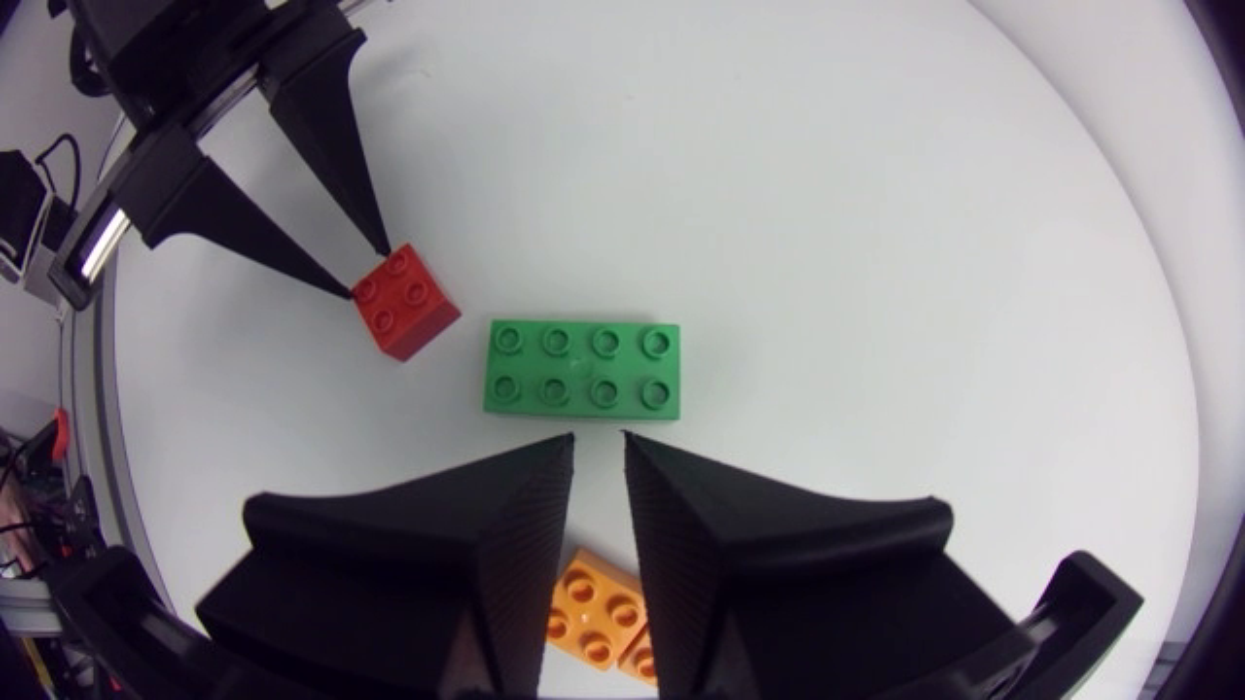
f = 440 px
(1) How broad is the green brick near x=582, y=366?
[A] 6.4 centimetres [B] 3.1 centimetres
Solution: [B]
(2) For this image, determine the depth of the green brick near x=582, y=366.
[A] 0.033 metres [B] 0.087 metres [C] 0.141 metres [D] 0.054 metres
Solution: [C]
